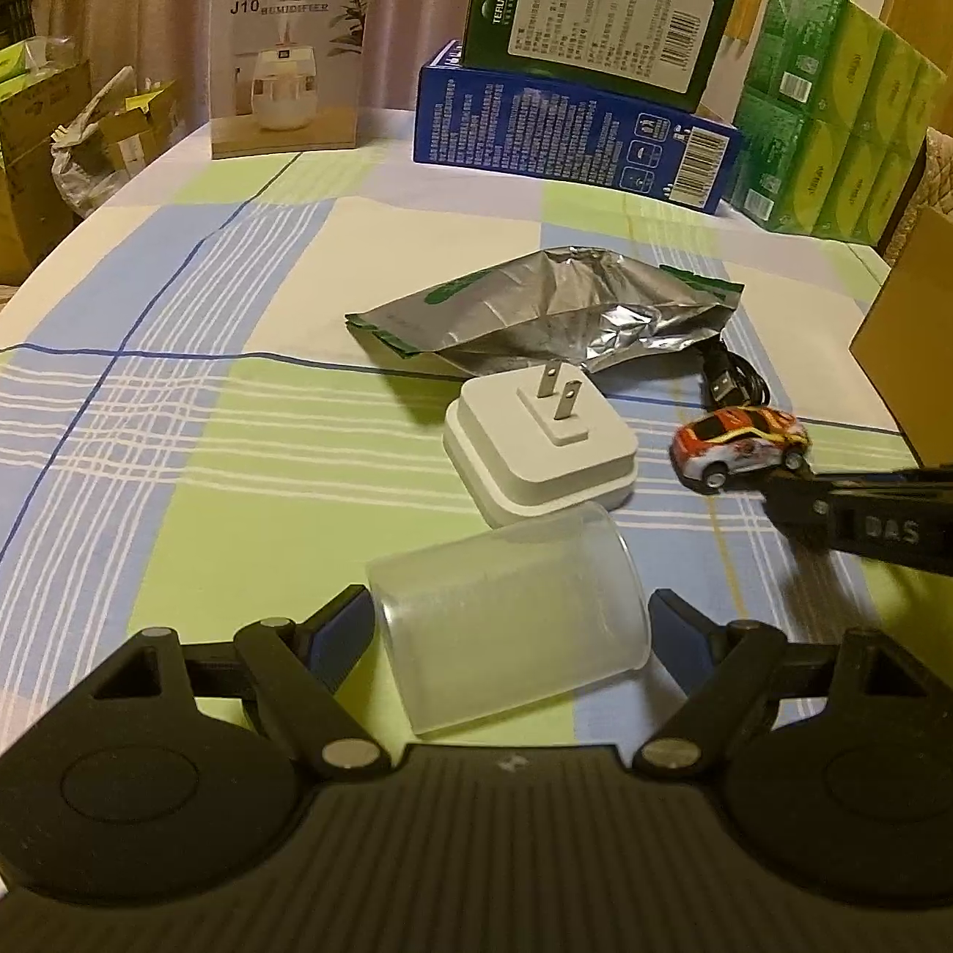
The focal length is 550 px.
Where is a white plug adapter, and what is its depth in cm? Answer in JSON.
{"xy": [542, 448], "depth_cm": 19.2}
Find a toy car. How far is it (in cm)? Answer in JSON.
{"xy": [740, 444], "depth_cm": 21.2}
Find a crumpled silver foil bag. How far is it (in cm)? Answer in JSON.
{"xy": [549, 316], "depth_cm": 23.7}
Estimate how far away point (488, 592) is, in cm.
13.9
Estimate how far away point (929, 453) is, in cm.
26.6
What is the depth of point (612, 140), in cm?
39.9
